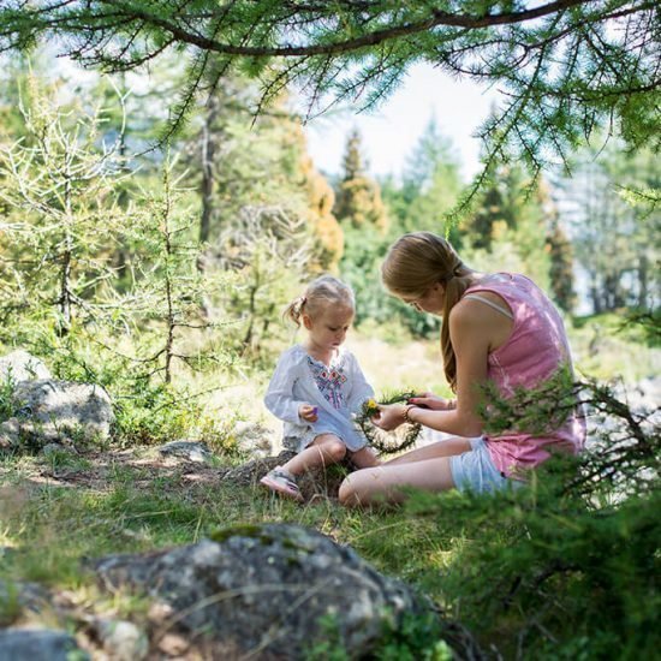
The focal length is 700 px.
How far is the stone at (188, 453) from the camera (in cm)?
442.6
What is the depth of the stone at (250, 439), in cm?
517.2
